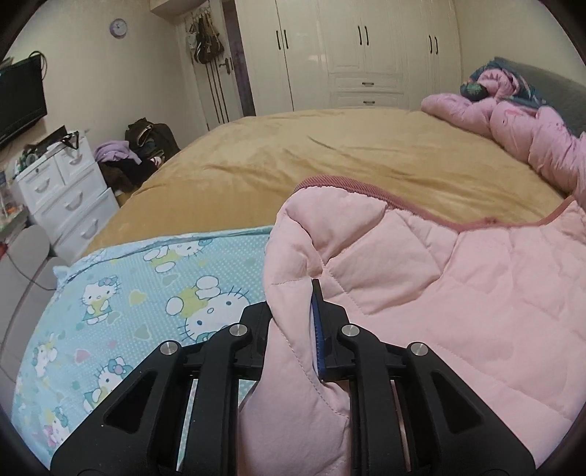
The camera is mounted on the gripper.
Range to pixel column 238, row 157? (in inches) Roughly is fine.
27 inches.
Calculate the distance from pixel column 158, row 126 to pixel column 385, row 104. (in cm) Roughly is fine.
About 222 centimetres apart.
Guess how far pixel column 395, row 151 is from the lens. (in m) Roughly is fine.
0.59 metres from the camera.
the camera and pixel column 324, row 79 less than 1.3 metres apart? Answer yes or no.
no
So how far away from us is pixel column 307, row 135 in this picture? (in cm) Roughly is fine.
That's 81 centimetres.
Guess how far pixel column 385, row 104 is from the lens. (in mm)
I'd estimate 1945 millimetres.
